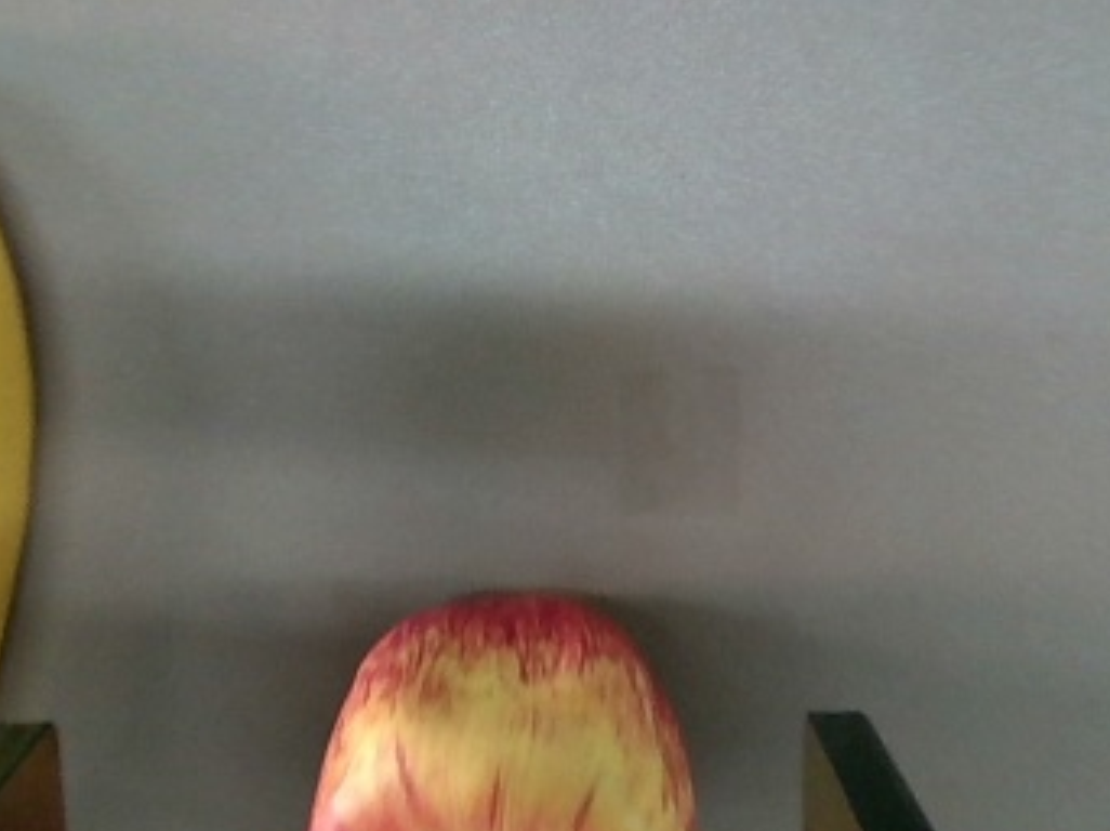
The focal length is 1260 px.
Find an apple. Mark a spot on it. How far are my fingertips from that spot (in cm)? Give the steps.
Where the fingertips would meet: at (440, 746), depth ≈ 16.4 cm
Apple: at (494, 829), depth ≈ 19.5 cm
Forward = object depth − fingertip depth = 19.5 − 16.4 = 3.1 cm
Right of the fingertips ≈ 0.6 cm
Down from the fingertips ≈ 2.5 cm
Straight-line distance = √(forward² + right² + down²) = √(3.1² + 0.6² + 2.5²) = 4.0 cm
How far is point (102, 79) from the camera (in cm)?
25.0
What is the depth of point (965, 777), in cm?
24.6
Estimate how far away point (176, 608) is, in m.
0.254
